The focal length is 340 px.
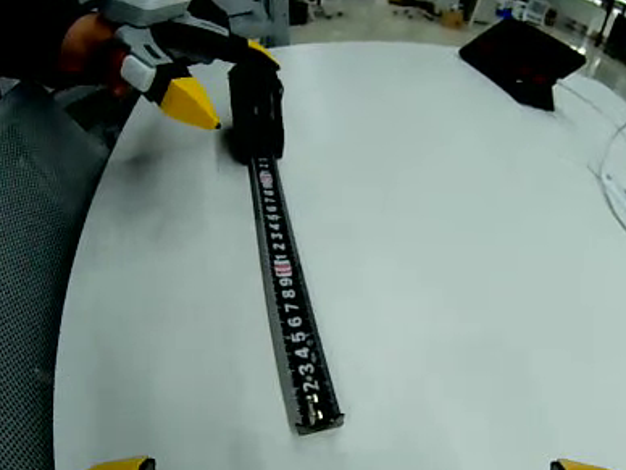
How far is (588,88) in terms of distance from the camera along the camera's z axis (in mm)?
546

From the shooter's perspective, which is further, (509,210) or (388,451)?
(509,210)

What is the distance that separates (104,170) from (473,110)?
17.66 inches

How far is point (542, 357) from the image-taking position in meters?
0.176

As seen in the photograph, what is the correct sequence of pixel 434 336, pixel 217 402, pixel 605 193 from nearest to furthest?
pixel 217 402 < pixel 434 336 < pixel 605 193

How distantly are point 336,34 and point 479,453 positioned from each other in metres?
3.128

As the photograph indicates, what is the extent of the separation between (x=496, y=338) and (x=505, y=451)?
0.242ft

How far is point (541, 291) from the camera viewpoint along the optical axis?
0.210 meters

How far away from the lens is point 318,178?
0.293m

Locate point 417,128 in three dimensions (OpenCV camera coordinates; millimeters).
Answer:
(108, -118, 346)

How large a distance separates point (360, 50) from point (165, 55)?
42.6 centimetres

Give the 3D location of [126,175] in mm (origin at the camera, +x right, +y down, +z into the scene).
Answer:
(-200, -71, 326)

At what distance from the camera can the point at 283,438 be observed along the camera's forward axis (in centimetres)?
15.7

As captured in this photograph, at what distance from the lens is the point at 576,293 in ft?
0.679

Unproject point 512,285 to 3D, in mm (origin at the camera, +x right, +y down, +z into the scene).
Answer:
(143, 32, 215)

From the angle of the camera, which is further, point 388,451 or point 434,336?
point 434,336

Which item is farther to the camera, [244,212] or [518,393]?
[244,212]

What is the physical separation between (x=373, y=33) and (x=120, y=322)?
3167mm

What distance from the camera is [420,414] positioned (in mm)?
162

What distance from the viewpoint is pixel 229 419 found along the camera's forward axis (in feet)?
0.540

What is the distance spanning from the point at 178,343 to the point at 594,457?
282mm

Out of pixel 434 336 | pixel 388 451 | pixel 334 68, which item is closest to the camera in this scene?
pixel 388 451

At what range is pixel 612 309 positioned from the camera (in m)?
0.195
